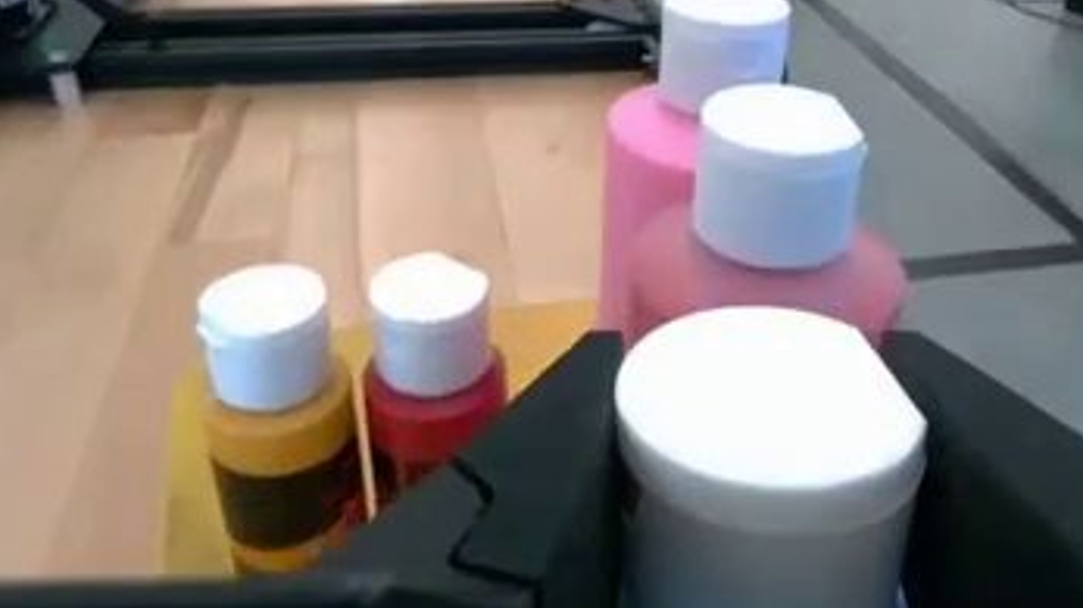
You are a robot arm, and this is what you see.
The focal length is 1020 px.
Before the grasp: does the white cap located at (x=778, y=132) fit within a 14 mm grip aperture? no
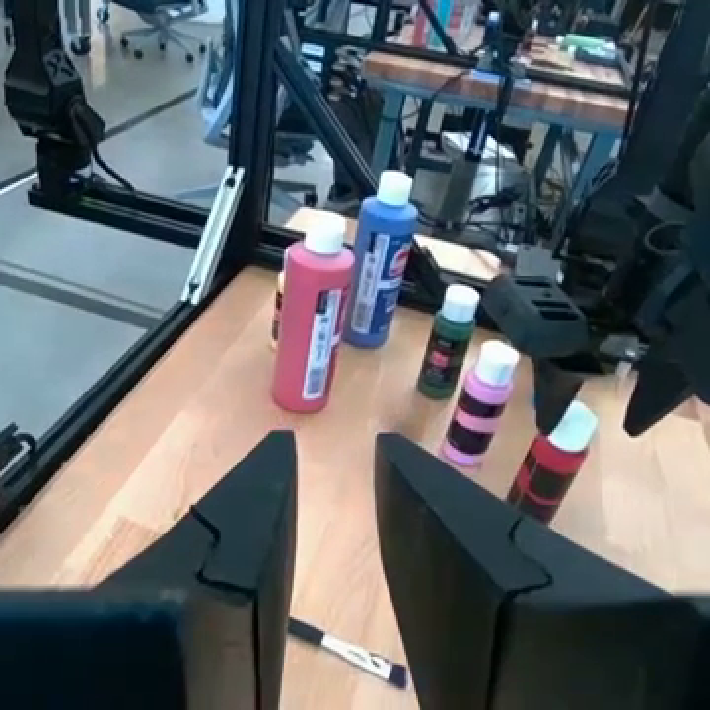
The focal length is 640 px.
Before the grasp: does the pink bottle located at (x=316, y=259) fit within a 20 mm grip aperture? no
